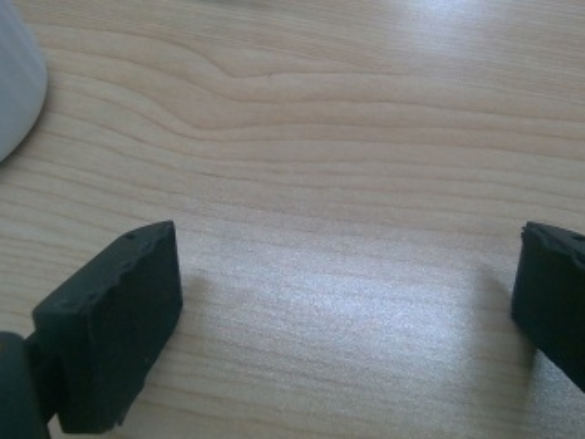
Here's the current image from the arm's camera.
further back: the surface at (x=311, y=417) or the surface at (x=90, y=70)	The surface at (x=90, y=70).
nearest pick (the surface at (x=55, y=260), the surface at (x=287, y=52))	The surface at (x=55, y=260).
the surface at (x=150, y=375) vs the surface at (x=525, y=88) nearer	The surface at (x=150, y=375).
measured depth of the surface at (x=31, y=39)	13 centimeters.
